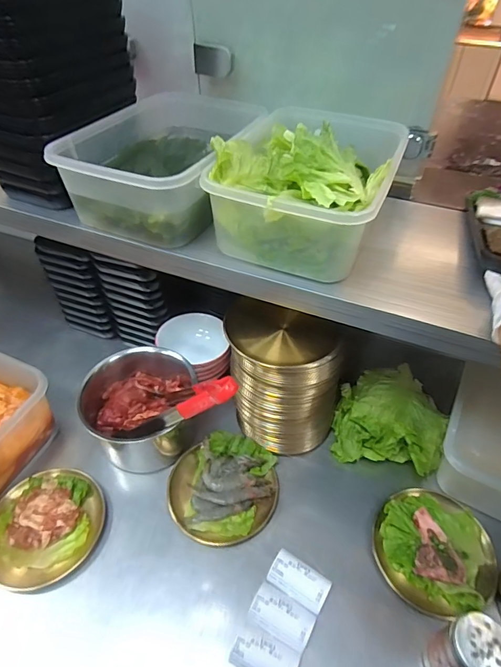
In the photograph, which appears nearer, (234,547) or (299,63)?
(234,547)

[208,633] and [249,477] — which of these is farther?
[249,477]

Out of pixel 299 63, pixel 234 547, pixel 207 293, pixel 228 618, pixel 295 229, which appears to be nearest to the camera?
pixel 295 229

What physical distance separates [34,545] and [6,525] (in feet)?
0.22

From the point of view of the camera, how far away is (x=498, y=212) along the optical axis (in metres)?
0.57

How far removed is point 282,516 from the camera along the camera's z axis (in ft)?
2.06

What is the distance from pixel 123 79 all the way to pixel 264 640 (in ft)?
2.74

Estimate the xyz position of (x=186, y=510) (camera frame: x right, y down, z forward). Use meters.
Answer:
(-0.095, 0.265, 0.628)

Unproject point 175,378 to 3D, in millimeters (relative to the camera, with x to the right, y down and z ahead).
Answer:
(-132, 79, 740)

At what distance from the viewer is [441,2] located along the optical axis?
54.4 centimetres

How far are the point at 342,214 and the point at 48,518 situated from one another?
57.7 cm

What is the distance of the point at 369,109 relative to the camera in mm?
682

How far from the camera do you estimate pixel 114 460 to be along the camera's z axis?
2.307 feet

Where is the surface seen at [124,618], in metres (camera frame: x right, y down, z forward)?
(-0.162, 0.368, 0.545)

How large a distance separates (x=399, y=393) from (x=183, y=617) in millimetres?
468

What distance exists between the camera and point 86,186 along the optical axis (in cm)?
55.5

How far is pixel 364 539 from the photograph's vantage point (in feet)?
1.98

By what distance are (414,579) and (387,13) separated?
788 mm

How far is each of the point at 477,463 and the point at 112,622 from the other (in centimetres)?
53.5

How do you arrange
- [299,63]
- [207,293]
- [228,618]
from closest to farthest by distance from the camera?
[228,618]
[299,63]
[207,293]

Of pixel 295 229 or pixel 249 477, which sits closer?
pixel 295 229

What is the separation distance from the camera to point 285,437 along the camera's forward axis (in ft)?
2.33

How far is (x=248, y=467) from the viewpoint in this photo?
2.190ft
